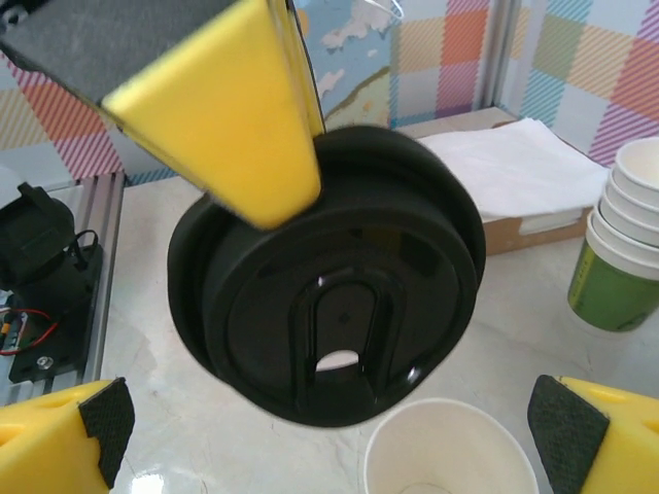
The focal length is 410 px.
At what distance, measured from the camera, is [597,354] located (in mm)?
374

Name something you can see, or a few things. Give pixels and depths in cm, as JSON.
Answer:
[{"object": "likely crushable paper cup", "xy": [448, 457], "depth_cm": 27.6}]

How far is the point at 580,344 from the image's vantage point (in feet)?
1.26

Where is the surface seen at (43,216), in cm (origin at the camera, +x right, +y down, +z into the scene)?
(-27.2, -3.1, 38.8)

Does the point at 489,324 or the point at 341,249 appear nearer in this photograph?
the point at 341,249

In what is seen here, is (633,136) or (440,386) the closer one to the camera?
(440,386)

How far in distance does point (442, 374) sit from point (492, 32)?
2.219 ft

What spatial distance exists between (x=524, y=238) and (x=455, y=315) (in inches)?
16.45

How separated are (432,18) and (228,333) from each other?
780mm

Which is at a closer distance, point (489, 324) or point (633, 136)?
point (489, 324)

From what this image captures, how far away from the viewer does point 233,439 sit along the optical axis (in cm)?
34.2

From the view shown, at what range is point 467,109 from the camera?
2.803 ft

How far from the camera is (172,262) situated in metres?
0.10

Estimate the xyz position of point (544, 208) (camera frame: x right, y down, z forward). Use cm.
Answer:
(24.3, -4.4, 44.5)

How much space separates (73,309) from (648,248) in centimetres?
55.3

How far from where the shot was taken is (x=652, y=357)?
0.37 m

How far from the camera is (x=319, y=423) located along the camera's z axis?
0.356ft

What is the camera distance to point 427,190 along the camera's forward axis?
97 millimetres
